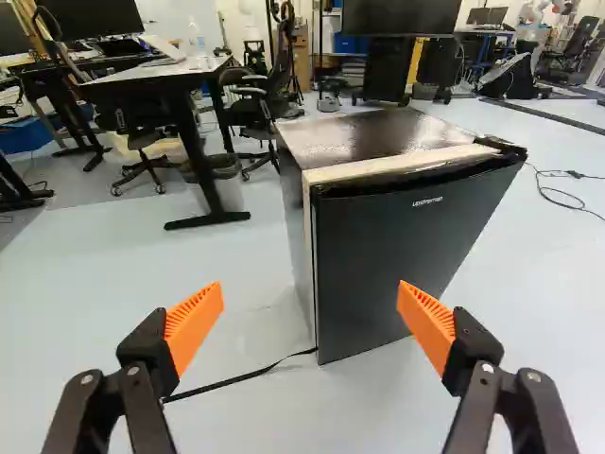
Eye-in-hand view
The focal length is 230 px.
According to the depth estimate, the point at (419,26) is 8.9 feet from the camera.
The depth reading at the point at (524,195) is 5.8 feet.
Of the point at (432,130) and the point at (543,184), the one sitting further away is the point at (543,184).
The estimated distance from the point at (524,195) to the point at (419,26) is 8.2 feet.
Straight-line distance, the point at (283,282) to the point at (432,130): 3.1 feet.
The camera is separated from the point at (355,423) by 2.5 feet.
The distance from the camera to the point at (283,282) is 3.9 feet.
